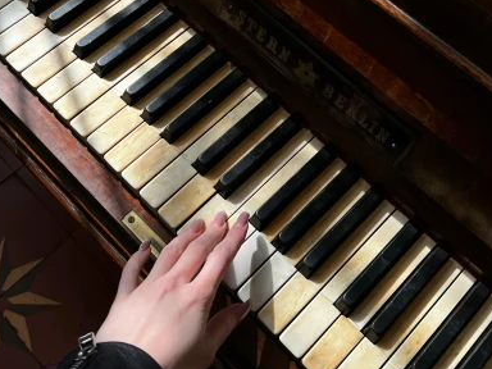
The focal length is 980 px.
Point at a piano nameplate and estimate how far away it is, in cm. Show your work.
Pixel: (315, 74)
Edges: (223, 0), (405, 151)
Size in the image = sqrt((405 - 223)^2 + (151 - 0)^2) = 236 px
Physical size: about 15.8 cm
Distance = focal length * physical size / size in the image = 980 * 15.8 / 236 = 65.6 cm
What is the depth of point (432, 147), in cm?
62.4
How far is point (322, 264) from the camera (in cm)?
64.5
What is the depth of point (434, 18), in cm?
58.2
